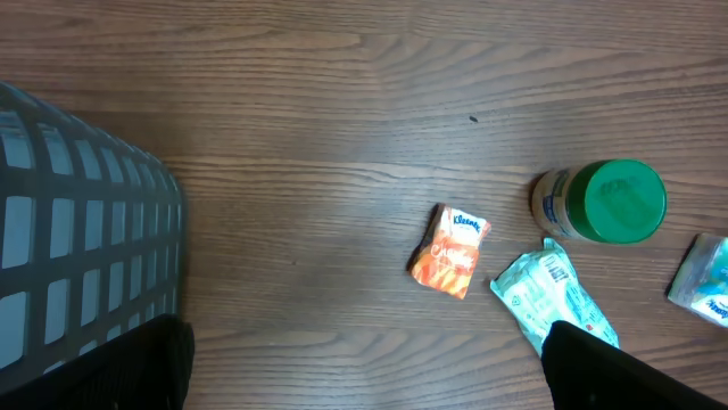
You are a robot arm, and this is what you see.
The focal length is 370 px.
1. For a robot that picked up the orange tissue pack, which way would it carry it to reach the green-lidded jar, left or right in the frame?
right
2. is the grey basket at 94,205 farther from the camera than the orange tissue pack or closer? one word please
closer
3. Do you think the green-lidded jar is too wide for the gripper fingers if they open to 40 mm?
Yes
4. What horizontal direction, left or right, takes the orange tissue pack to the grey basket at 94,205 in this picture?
left
